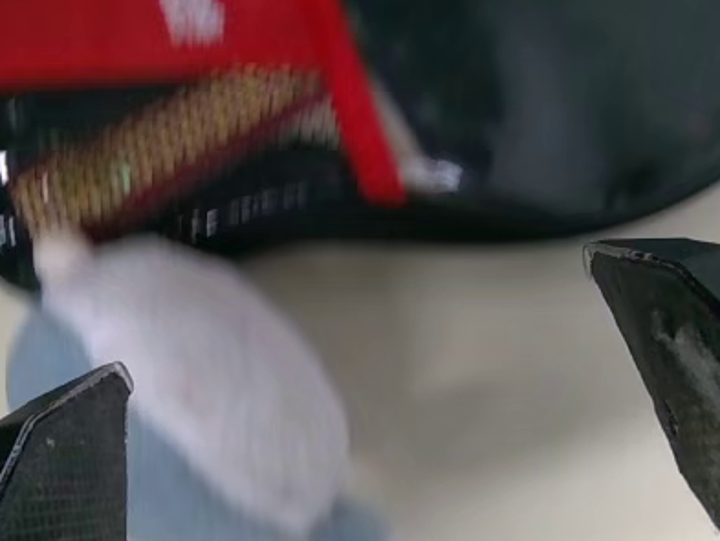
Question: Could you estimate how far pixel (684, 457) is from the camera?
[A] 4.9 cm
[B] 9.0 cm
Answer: B

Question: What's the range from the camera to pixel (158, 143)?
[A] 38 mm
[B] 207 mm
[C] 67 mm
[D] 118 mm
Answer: B

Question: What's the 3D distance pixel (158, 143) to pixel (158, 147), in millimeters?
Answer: 1 mm

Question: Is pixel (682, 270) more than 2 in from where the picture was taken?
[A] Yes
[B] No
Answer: A

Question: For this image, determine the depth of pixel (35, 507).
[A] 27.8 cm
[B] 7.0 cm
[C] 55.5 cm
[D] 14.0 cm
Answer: B

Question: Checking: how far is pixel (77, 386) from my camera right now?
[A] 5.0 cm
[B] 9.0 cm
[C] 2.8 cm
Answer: B

